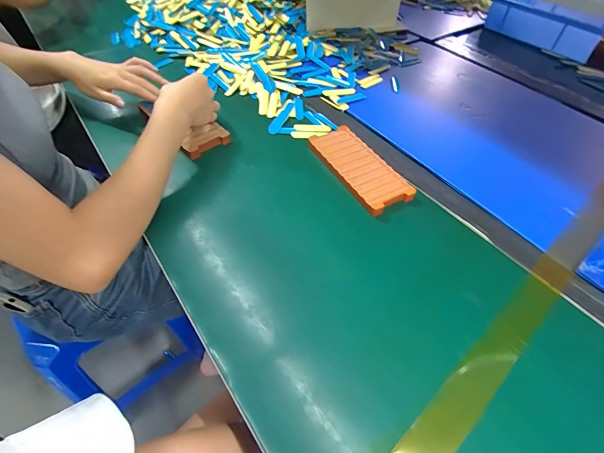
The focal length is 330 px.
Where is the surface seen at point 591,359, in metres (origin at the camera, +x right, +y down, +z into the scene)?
(0.276, 0.127, 0.311)

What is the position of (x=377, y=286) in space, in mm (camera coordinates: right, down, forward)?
(91, 73, 392)

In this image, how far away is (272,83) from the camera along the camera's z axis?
64.1 cm

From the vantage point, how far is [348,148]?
19.83 inches

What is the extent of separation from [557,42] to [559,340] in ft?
2.806

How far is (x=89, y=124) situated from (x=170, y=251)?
16.07 inches

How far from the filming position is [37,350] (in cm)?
63.7

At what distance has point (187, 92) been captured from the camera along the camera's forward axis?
1.460ft

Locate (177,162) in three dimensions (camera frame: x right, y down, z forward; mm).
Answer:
(-180, -92, 468)

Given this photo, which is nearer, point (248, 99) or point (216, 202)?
point (216, 202)

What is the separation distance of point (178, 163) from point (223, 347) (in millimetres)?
282

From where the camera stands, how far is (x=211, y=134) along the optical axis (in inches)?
20.74

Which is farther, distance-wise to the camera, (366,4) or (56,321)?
(366,4)

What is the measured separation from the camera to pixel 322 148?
503mm

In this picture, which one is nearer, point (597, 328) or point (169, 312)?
point (597, 328)

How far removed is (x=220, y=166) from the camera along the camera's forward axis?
501mm

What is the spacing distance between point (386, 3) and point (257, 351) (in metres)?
0.885

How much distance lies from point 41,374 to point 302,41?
89.7 centimetres

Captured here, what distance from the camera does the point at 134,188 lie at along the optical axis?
0.364 m

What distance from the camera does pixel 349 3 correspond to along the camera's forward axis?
0.798m

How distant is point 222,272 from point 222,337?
79 millimetres

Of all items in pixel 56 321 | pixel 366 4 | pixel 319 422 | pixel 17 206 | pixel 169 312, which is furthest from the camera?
pixel 366 4

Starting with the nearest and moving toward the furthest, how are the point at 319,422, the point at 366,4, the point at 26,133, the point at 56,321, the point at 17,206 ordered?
the point at 319,422, the point at 17,206, the point at 26,133, the point at 56,321, the point at 366,4
